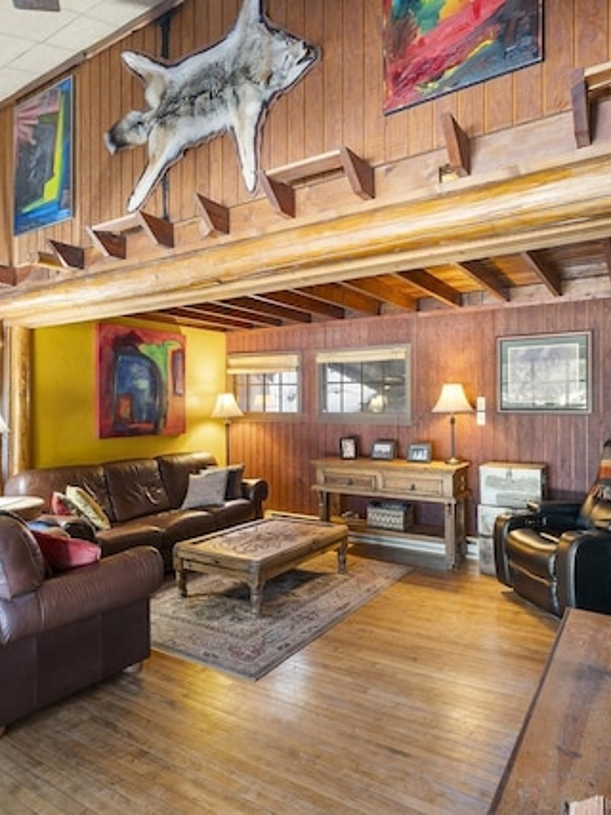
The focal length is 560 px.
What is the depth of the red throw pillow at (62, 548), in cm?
261.7
